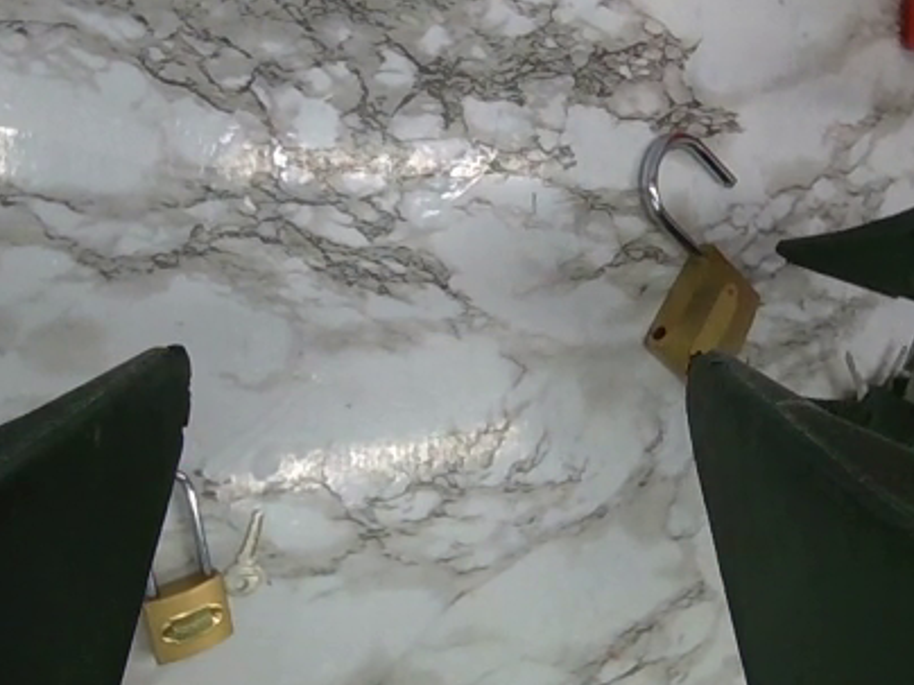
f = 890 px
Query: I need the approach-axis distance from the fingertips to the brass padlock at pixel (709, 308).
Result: Roughly 194 millimetres.
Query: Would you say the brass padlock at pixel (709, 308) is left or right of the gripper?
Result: Right.
